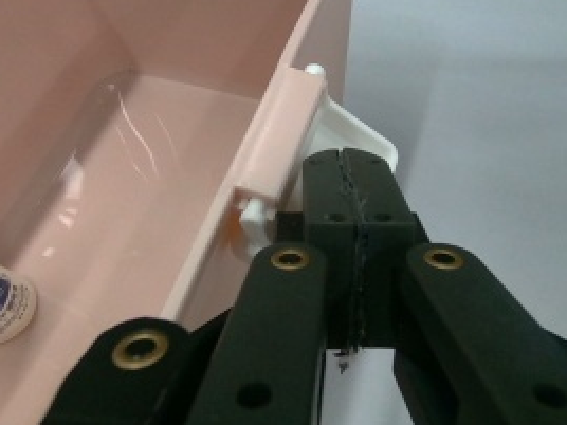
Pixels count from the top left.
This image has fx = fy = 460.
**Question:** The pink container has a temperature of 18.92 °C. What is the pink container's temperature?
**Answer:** The pink container's temperature is 18.92 °C.

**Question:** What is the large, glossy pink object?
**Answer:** A plastic bin

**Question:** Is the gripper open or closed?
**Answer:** The gripper is closed, with its fingertips together.

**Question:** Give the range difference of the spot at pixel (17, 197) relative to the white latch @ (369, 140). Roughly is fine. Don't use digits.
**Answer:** Five inches.

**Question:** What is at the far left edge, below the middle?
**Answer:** A white, round object with a dark blue marking

